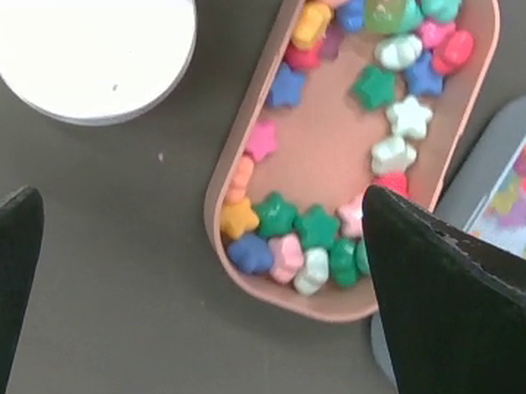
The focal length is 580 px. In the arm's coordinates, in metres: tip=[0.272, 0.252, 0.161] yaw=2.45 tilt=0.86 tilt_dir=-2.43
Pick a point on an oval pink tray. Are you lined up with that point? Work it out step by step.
Oval pink tray: at (311, 148)
Going straight down, the gripper lands at: (149, 162)
Offset right in the image ≈ 0.085 m
Offset up in the image ≈ 0.008 m
Image right, in the arm's axes = (cos(yaw), sin(yaw)) = (cos(2.45), sin(2.45)) = (-0.770, 0.638)
Image up, in the arm's axes = (-sin(yaw), cos(yaw)) = (-0.638, -0.770)
Move = offset right * image right + offset up * image up = 0.085 * (-0.770, 0.638) + 0.008 * (-0.638, -0.770) = (-0.071, 0.048) m
Target = tip + move = (0.272, 0.252) + (-0.071, 0.048) = (0.201, 0.300) m
Distance to move = sqrt((-0.071)^2 + 0.048^2) = 0.086 m
Lined up (within 0.02 m)? 0.086 >= 0.02, so no
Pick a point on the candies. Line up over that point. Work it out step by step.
Candies: at (377, 86)
Going straight down, the gripper lands at: (149, 162)
Offset right in the image ≈ 0.114 m
Offset up in the image ≈ 0.040 m
Image right, in the arm's axes = (cos(yaw), sin(yaw)) = (cos(2.45), sin(2.45)) = (-0.770, 0.638)
Image up, in the arm's axes = (-sin(yaw), cos(yaw)) = (-0.638, -0.770)
Move = offset right * image right + offset up * image up = 0.114 * (-0.770, 0.638) + 0.040 * (-0.638, -0.770) = (-0.113, 0.042) m
Target = tip + move = (0.272, 0.252) + (-0.113, 0.042) = (0.159, 0.294) m
Distance to move = sqrt((-0.113)^2 + 0.042^2) = 0.121 m
Already lined up (within 0.02 m)? 0.121 >= 0.02, so no
